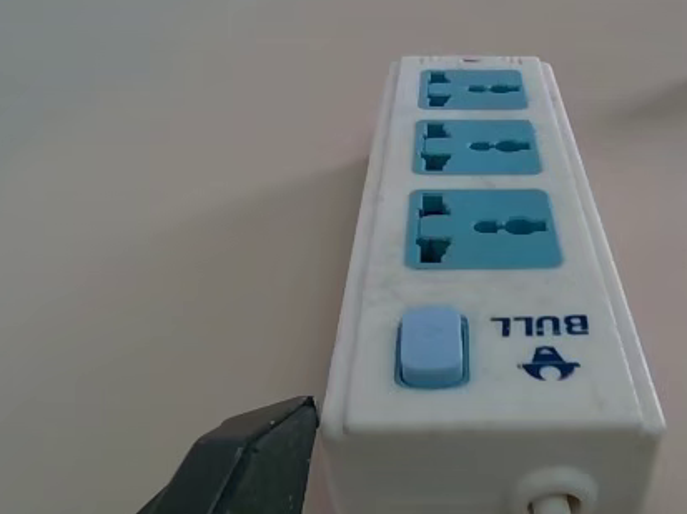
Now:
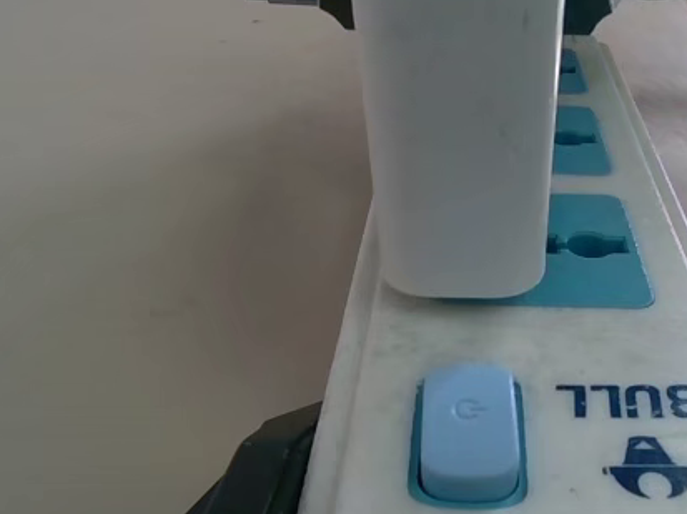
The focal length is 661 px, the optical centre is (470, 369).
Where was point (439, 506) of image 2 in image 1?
moved
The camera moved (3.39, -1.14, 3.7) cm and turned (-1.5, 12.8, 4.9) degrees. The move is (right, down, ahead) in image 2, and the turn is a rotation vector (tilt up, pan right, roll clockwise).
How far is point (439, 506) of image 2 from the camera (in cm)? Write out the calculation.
Same point in image 1: it moved, so can't triangulate
Estimated depth ≈ 7.0 cm
